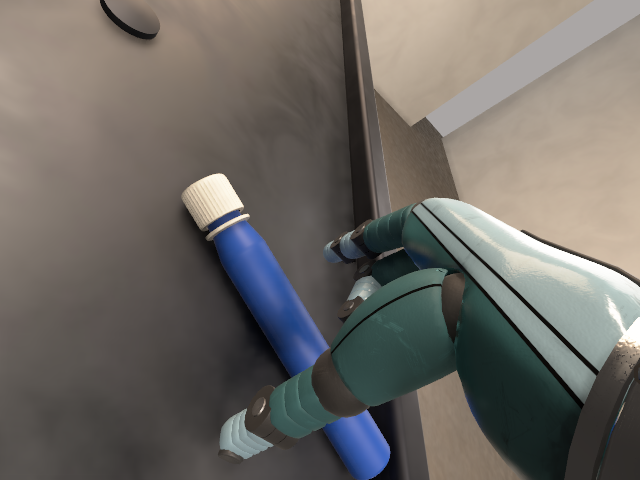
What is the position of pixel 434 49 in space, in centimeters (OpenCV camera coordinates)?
(97.6, -162.4, 290.6)

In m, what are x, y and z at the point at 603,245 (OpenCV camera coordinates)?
(2.200, 0.043, 2.645)

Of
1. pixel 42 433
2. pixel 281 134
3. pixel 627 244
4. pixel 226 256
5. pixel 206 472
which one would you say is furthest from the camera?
pixel 627 244

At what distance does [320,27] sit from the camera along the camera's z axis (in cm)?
38.0

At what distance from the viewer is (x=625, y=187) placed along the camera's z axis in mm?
2694

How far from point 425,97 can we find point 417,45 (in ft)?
1.707

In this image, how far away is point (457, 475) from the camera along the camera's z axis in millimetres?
1676

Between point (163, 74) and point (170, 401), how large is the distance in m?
0.160

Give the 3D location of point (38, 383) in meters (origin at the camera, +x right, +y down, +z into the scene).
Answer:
(-0.081, 0.041, 0.098)

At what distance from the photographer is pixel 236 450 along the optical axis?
10.9 cm

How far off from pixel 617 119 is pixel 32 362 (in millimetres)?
4028

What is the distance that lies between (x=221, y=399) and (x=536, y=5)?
3555 millimetres

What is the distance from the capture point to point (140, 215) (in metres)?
0.140

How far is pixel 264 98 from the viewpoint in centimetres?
24.1

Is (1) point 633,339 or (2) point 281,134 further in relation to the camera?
(2) point 281,134

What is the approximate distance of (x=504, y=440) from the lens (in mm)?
59

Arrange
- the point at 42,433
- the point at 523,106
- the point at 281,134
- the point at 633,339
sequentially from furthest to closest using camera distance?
the point at 523,106
the point at 281,134
the point at 42,433
the point at 633,339

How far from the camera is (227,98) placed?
0.694 ft

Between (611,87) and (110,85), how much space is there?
421.3 centimetres

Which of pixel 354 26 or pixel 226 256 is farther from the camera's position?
pixel 354 26

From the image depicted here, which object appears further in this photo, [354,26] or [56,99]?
[354,26]

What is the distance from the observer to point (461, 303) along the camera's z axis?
73 millimetres

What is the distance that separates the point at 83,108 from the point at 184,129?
0.147 ft
